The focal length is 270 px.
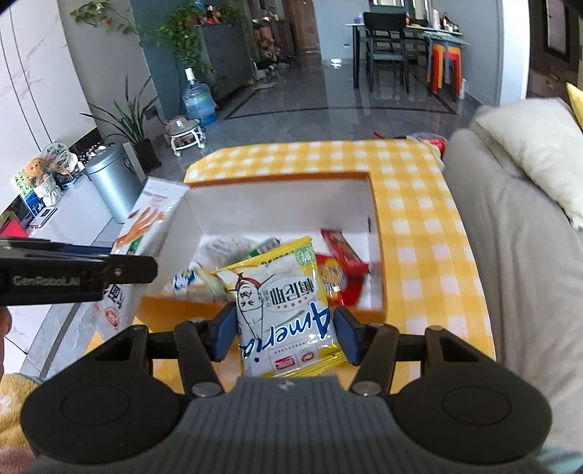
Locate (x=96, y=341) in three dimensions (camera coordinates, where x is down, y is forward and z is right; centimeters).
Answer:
(15.7, 34.9, -31.5)

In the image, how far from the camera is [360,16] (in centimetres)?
216.0

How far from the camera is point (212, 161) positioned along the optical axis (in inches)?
27.93

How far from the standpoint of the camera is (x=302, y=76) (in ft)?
10.474

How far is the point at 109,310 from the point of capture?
167mm

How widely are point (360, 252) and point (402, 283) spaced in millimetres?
79

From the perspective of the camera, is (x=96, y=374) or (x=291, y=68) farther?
(x=291, y=68)

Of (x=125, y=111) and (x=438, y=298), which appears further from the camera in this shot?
(x=125, y=111)

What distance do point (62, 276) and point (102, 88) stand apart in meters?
2.086

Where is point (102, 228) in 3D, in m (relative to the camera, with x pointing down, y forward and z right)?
(-0.108, 1.347, -1.090)

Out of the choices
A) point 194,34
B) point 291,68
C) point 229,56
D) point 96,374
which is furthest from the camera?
point 291,68

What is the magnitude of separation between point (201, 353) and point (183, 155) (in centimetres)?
203.2

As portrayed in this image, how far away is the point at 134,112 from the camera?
1.511 metres

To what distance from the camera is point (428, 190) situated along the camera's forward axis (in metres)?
0.478

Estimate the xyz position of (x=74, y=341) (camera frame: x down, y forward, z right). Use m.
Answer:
(0.393, 0.819, -0.880)

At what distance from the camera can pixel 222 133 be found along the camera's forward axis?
2014mm

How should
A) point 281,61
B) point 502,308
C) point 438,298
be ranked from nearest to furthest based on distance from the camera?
point 438,298
point 502,308
point 281,61

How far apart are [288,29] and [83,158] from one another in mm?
5168

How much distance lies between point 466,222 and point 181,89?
270.0 centimetres

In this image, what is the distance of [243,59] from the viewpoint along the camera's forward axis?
113.36 inches

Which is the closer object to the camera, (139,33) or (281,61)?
(139,33)

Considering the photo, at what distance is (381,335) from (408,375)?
22.8 cm

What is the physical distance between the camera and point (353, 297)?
0.326 metres
